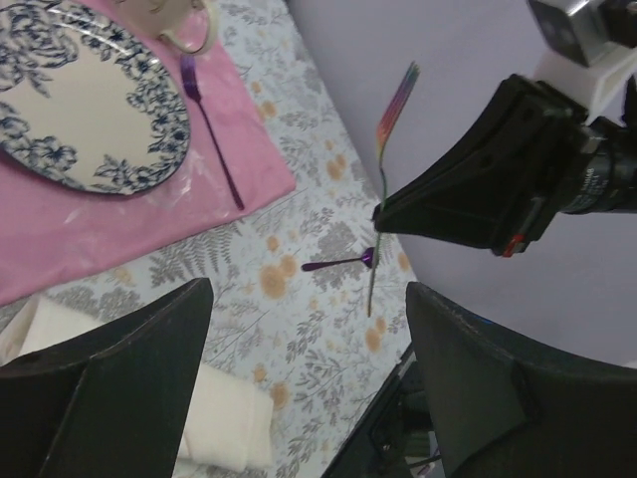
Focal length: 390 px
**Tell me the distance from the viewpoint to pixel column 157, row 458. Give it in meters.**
Approx. 0.099 meters

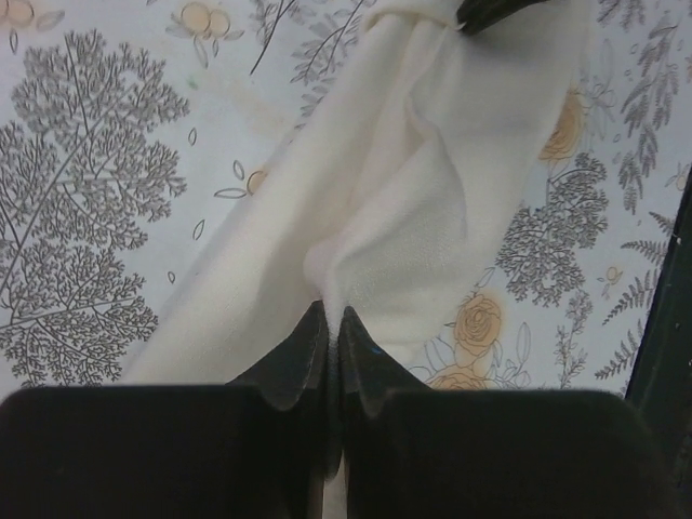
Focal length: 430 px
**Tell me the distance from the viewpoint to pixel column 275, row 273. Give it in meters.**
Approx. 0.158 meters

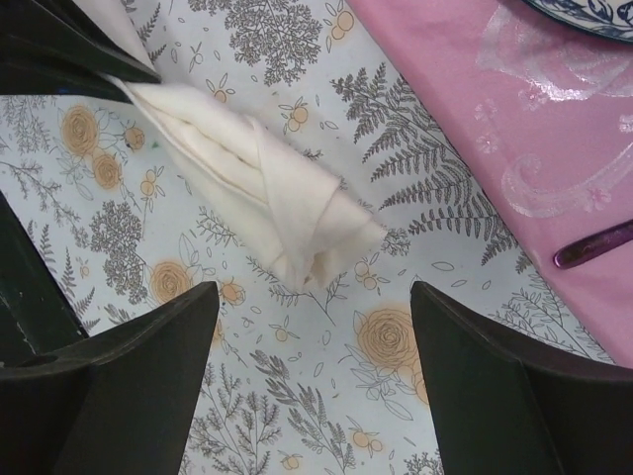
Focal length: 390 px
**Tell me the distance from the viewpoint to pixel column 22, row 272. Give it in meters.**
Approx. 0.361 meters

